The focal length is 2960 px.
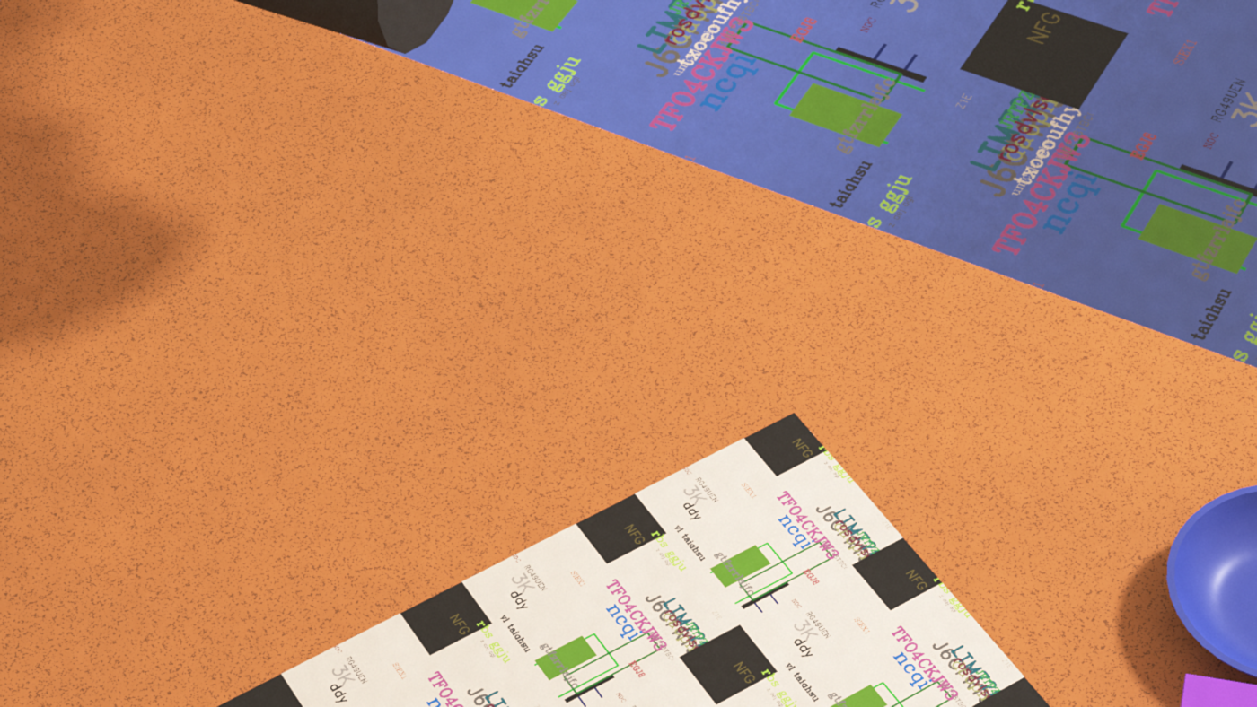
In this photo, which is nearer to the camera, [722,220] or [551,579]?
[551,579]

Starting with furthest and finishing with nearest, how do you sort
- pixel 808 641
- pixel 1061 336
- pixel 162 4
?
pixel 162 4 > pixel 1061 336 > pixel 808 641

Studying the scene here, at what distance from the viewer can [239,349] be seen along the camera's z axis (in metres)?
1.305

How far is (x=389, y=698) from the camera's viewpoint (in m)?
1.178

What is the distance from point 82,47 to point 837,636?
50.4 cm

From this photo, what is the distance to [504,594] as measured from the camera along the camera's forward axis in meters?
1.210

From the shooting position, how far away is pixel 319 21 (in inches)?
48.83

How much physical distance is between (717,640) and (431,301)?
8.91 inches

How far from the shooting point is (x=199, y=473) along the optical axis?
1.260m

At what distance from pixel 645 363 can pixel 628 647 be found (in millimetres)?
151

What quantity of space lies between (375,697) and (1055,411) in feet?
1.031

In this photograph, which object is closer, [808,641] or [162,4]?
[808,641]

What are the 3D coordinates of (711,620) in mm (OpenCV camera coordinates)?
(34, 108, 1196)

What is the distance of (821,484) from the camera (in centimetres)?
123.9

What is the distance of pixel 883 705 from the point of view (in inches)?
45.87

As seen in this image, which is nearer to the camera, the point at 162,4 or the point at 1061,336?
the point at 1061,336

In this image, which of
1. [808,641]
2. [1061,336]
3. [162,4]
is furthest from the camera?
[162,4]

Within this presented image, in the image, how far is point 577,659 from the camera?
118.6 cm

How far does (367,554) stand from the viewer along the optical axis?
1.227 m

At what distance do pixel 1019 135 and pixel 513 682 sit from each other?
4.391 ft

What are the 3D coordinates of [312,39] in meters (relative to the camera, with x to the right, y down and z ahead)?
(-0.153, -0.152, 1.436)

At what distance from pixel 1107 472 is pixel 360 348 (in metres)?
0.328

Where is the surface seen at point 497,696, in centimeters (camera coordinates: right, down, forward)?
(-5.2, 13.6, 117.6)
